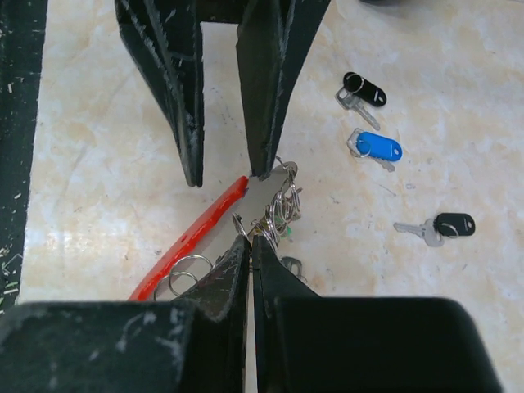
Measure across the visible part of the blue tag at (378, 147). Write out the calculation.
Actual size ≈ 2.1 cm
Edges: (376, 157), (382, 136)
Size in the image = √((382 − 376)² + (157 − 136)²) = 22 px
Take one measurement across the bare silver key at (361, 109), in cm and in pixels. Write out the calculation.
Actual size ≈ 4.5 cm
Edges: (337, 93), (376, 119)
Size in the image = √((376 − 337)² + (119 − 93)²) = 47 px
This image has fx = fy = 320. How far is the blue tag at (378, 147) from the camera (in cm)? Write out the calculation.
Depth = focal length × actual size ÷ size in the image = 320 × 2.1 ÷ 22 = 30.5 cm
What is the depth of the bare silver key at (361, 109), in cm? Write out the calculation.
Depth = focal length × actual size ÷ size in the image = 320 × 4.5 ÷ 47 = 30.6 cm
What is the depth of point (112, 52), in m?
0.252
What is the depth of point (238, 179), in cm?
25.3
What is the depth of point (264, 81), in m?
0.126
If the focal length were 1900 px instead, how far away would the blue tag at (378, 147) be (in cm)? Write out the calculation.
Depth = focal length × actual size ÷ size in the image = 1900 × 2.1 ÷ 22 = 181.4 cm
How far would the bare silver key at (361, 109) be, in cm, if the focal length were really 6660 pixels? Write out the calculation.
Depth = focal length × actual size ÷ size in the image = 6660 × 4.5 ÷ 47 = 637.7 cm
